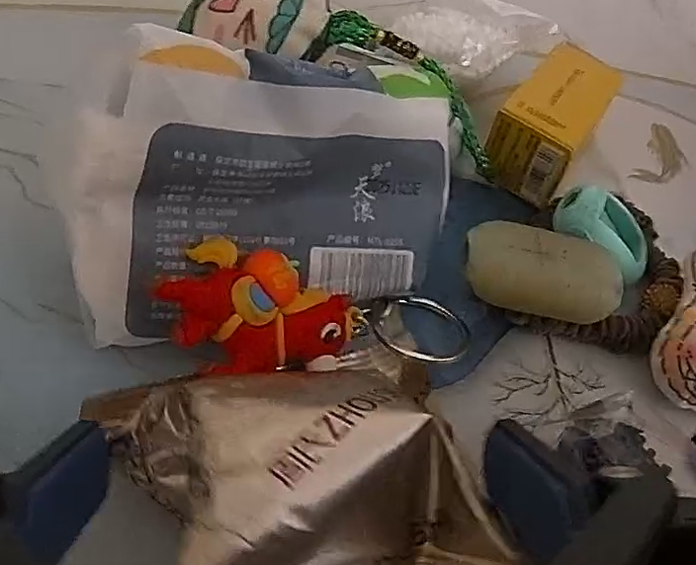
What is the Euclidean distance between the spot at pixel (671, 411) and the spot at pixel (275, 211)? Answer in inches. Tell me briefly.
Looks like 5.7 in.
What is the depth value of the spot at pixel (671, 411)? Answer in inches. Tell me briefly.
Depth: 8.9 in.
Depth check: which is nearer the camera, the spot at pixel (694, 310) or the spot at pixel (42, 28)? Tell me briefly.
That would be the spot at pixel (694, 310).
distance camera the spot at pixel (9, 268)
Answer in inches. Tell me briefly.
8.0 in from the camera.
For this image, determine the depth of the spot at pixel (556, 240). Answer in inches. Tell me briefly.
8.8 in.
Tell me the distance from the viewpoint to the spot at pixel (103, 213). Answer in inches. Tell me briefly.
It's roughly 6.9 in from the lens.
